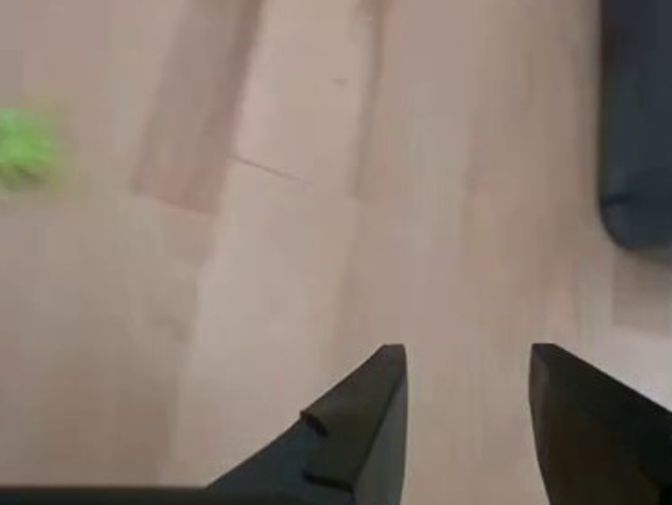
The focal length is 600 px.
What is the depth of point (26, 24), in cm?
16.9
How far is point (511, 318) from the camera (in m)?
0.25
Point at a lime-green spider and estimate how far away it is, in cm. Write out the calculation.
Location: (11, 162)
Endpoints: (7, 109), (16, 190)
Span in the image = √((16 − 7)² + (190 − 109)²) = 81 px
Physical span ≈ 2.3 cm
Depth = focal length × physical span ÷ span in the image = 600 × 2.3 ÷ 81 = 17.0 cm
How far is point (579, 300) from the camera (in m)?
0.28
